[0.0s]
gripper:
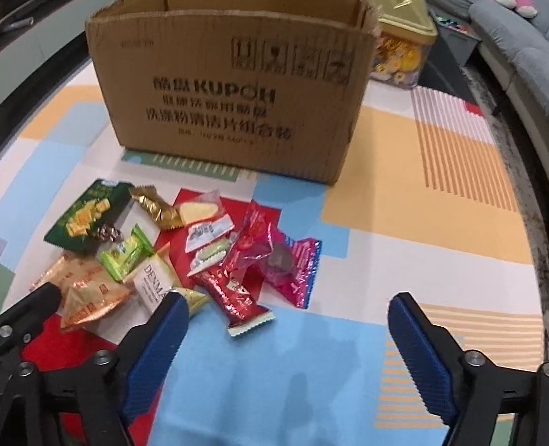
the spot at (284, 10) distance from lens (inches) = 10.2
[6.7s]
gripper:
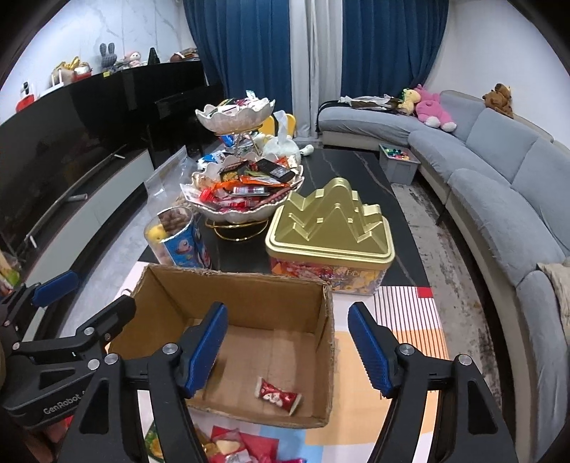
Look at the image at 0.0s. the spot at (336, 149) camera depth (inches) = 9.2
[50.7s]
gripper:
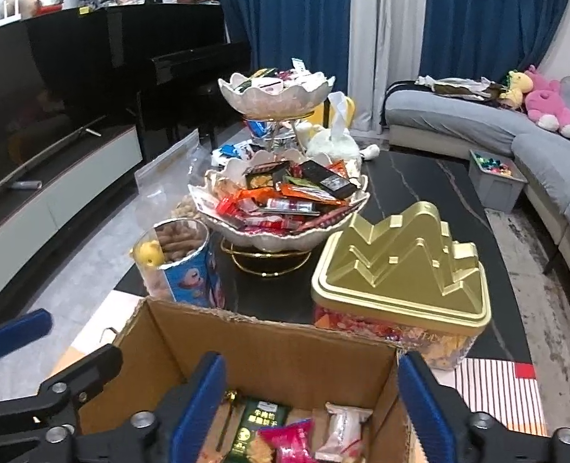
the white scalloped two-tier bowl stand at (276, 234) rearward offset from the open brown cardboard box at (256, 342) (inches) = 7.6
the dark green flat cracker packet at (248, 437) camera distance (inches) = 11.0
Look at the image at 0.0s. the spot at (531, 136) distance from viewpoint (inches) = 30.2
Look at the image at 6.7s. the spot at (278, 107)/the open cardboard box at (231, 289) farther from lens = spot at (278, 107)
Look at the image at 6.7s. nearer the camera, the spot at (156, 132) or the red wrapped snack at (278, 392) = red wrapped snack at (278, 392)
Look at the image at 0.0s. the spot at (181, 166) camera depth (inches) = 11.2
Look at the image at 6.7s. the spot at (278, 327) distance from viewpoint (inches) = 12.5
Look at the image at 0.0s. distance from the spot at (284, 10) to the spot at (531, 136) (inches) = 41.5
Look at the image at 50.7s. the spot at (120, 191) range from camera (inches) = 65.3
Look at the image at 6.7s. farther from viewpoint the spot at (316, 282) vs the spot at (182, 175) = spot at (182, 175)
